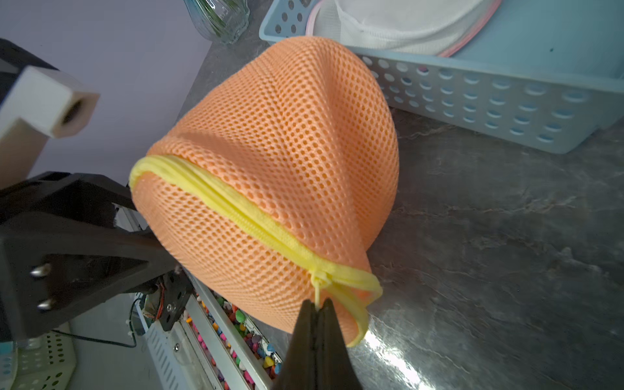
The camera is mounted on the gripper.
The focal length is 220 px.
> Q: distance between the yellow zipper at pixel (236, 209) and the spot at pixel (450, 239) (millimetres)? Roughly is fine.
About 168 mm.
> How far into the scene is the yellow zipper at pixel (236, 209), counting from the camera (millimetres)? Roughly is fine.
About 83 mm.
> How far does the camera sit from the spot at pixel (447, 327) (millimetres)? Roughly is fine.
About 161 mm.
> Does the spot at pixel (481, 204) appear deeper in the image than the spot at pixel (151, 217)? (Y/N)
Y.
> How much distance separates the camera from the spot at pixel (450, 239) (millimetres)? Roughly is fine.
About 174 mm.
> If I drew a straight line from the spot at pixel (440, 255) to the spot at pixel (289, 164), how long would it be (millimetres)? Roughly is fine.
About 149 mm.
